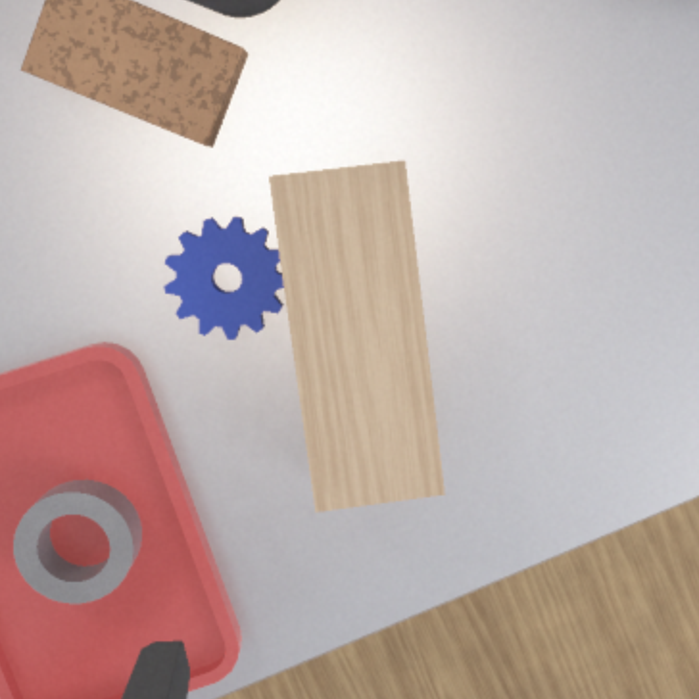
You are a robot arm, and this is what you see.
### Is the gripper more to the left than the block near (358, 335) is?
No.

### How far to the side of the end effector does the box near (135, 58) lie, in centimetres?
About 11.5 cm left.

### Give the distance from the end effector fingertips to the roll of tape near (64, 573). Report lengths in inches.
14.8 in from the fingertips.

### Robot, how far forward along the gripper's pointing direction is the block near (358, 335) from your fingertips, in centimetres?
26.0 cm or so.

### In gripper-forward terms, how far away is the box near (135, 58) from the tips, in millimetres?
329 mm along the approach axis.

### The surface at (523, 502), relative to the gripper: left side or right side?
My answer: right.

